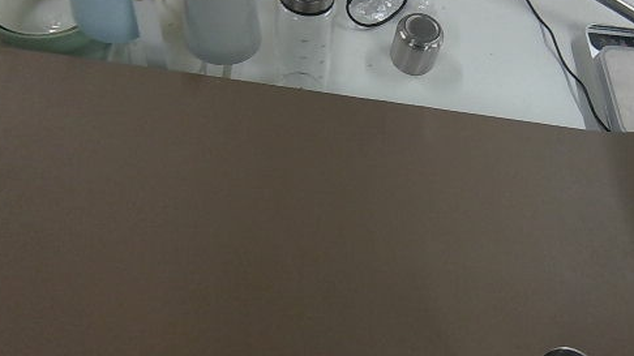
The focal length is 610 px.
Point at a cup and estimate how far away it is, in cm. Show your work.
Location: (222, 34)
Endpoints: (184, 9), (256, 9)
Apparent size = 256 - 184 = 72 px
Actual size ~ 6.3 cm
Depth = focal length * actual size / apparent size = 610 * 6.3 / 72 = 53.4 cm
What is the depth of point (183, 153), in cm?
51.5
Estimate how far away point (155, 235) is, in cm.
47.6
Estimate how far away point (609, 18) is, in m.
0.860
